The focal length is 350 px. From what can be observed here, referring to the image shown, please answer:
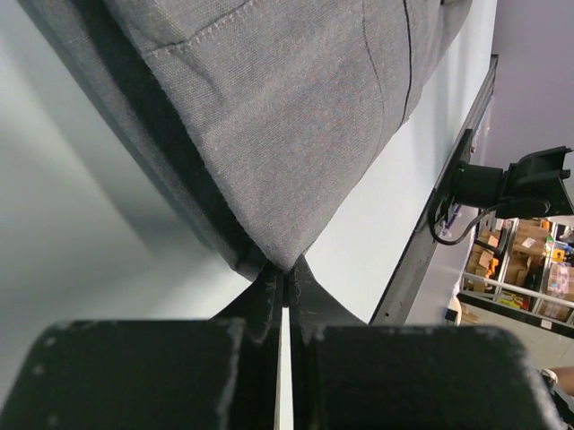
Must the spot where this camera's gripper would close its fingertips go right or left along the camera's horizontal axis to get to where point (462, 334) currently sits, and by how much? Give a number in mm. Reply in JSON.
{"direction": "right", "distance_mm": 19}

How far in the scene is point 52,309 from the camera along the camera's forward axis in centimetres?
10.0

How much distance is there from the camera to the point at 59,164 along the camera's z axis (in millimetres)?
93

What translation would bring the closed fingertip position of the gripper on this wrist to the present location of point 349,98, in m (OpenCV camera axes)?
(0.031, -0.074, 0.021)

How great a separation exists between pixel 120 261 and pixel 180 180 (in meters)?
0.033

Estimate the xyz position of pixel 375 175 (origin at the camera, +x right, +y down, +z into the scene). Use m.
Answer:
(0.070, -0.032, 0.285)

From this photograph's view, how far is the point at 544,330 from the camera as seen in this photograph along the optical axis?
11.565 ft

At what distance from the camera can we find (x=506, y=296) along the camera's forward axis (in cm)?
368.8

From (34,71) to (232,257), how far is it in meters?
0.087

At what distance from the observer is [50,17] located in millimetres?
81

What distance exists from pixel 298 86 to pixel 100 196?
0.082 metres

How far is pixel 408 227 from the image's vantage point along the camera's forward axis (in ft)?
1.333

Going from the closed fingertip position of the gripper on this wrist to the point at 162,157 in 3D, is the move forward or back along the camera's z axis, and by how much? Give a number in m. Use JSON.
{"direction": "back", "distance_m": 0.037}

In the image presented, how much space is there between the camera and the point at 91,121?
0.098m

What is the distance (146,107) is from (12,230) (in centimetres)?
4.8

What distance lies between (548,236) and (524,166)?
156.70 inches

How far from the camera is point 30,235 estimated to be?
0.299 ft

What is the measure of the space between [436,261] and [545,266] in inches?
151.72

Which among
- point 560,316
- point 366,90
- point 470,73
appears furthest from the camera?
point 560,316

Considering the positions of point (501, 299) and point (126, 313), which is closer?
point (126, 313)

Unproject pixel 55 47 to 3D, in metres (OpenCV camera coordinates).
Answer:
(-0.059, -0.042, 0.087)

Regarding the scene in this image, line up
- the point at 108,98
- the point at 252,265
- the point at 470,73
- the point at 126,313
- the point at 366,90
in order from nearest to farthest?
the point at 108,98 < the point at 126,313 < the point at 252,265 < the point at 366,90 < the point at 470,73

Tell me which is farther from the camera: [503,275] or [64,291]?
[503,275]

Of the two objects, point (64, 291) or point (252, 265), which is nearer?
point (64, 291)

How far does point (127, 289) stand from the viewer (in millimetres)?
119

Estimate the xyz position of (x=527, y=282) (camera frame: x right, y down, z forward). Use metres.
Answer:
(2.487, 0.724, 3.597)

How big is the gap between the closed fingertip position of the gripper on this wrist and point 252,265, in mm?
14
